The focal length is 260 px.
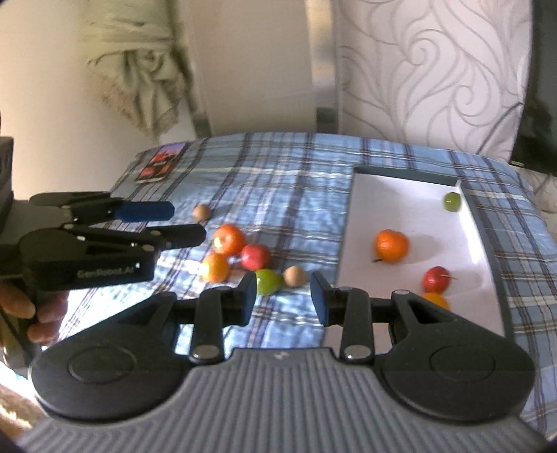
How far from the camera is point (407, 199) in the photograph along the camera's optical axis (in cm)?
34.6

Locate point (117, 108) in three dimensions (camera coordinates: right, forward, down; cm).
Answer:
(-38.1, 47.2, -24.4)

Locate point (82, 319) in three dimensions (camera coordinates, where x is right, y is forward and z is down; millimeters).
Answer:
(-245, 225, 129)

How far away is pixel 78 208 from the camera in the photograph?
16.4 cm

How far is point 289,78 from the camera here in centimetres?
52.2

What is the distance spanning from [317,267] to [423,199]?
0.199 m

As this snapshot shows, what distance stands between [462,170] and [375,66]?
300mm

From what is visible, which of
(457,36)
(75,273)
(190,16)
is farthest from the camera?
(190,16)

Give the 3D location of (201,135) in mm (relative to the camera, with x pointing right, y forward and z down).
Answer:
(-224, 666, -217)

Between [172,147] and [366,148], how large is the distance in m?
0.438

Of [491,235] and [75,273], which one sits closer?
[75,273]

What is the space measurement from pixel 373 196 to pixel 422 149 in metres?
0.199

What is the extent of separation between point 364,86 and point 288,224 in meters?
0.412

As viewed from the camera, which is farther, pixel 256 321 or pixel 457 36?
pixel 457 36

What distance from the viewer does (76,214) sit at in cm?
16.3

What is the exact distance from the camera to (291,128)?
60.1 cm

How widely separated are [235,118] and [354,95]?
30.2cm

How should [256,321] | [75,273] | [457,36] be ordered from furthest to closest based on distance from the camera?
[457,36]
[256,321]
[75,273]

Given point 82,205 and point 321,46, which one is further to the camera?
point 321,46

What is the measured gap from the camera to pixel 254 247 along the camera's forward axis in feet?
0.900

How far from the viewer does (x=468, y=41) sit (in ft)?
1.212

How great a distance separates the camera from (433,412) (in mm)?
32

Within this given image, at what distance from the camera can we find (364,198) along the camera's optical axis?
354 mm
